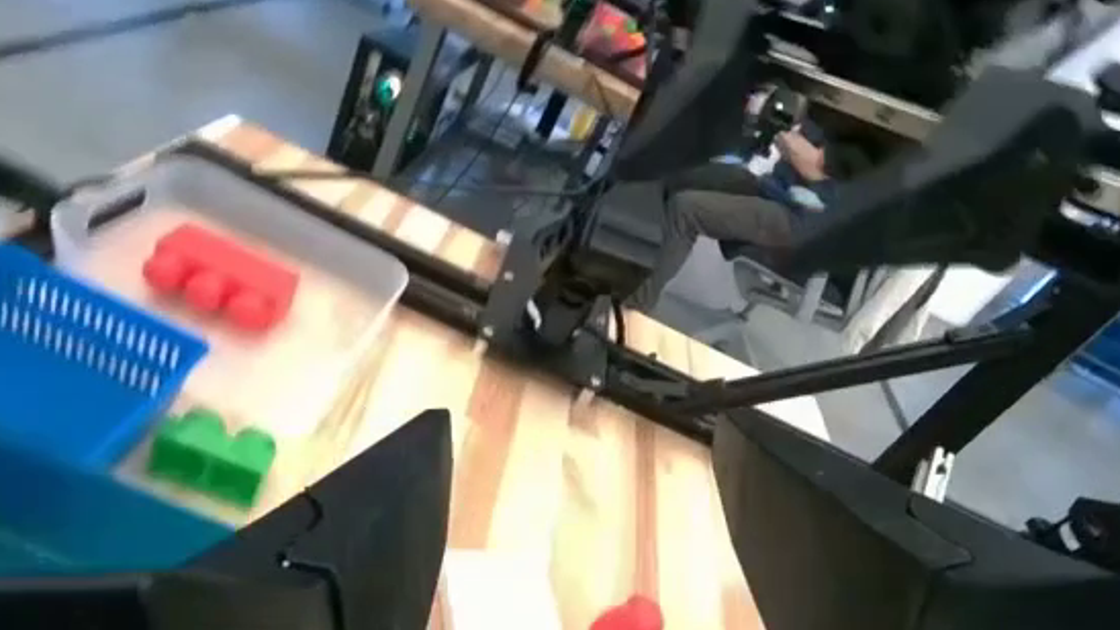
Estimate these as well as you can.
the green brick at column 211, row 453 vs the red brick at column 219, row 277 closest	the green brick
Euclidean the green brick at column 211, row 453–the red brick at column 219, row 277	161 millimeters
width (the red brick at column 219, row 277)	64 millimeters
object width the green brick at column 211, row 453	42 millimeters
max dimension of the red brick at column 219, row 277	103 millimeters
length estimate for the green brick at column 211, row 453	64 millimeters
